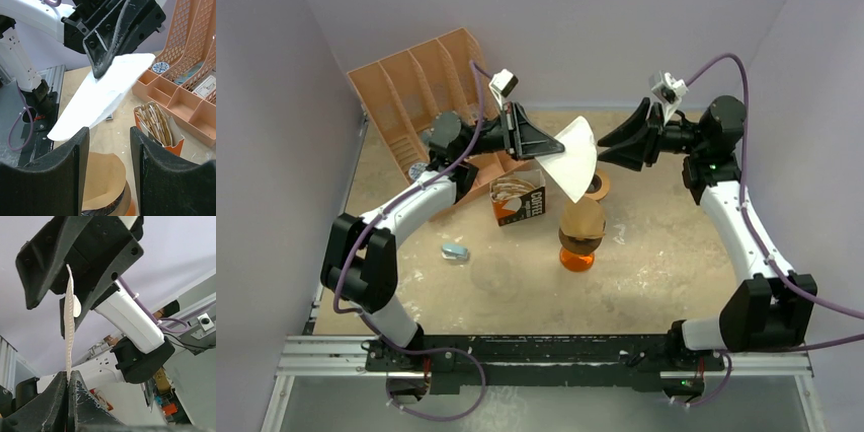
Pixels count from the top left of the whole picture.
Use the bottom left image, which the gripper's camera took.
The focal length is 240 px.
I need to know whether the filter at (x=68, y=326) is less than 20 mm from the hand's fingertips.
nope
